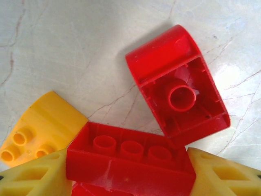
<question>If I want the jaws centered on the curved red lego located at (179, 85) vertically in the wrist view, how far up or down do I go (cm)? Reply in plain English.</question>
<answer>4.5 cm up.</answer>
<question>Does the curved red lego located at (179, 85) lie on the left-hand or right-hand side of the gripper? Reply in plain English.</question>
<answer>That's right.</answer>
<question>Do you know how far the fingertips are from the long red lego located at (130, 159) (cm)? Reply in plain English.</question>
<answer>1.9 cm, roughly.</answer>
